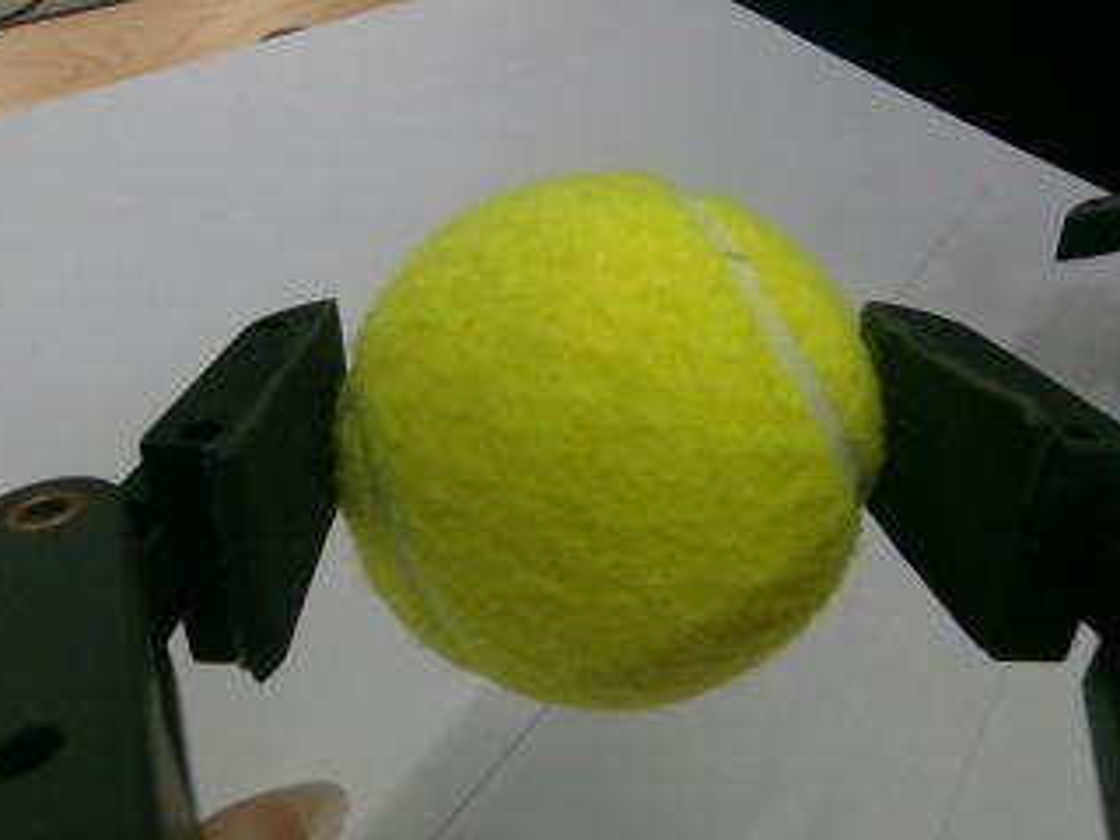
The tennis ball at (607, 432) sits 8 centimetres from the camera.
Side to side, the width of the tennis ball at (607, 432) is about 6 centimetres.
